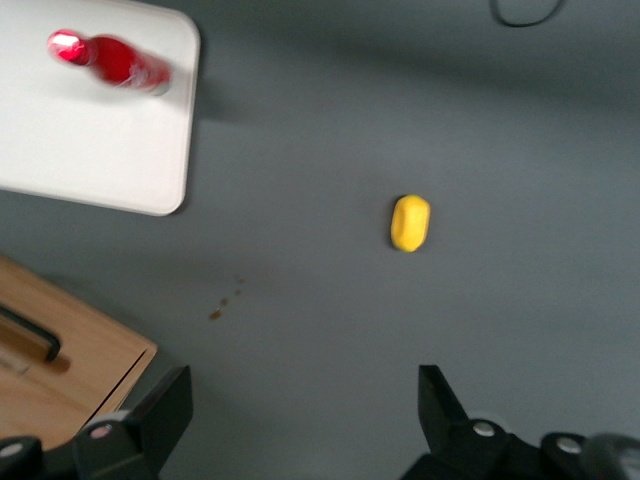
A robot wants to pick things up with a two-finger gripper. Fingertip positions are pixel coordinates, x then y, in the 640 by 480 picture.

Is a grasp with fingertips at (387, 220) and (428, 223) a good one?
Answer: Yes

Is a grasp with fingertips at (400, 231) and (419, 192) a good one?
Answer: No

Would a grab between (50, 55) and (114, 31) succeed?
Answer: Yes

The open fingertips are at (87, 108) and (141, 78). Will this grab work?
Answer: No

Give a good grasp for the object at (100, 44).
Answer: [[93, 83], [102, 29]]

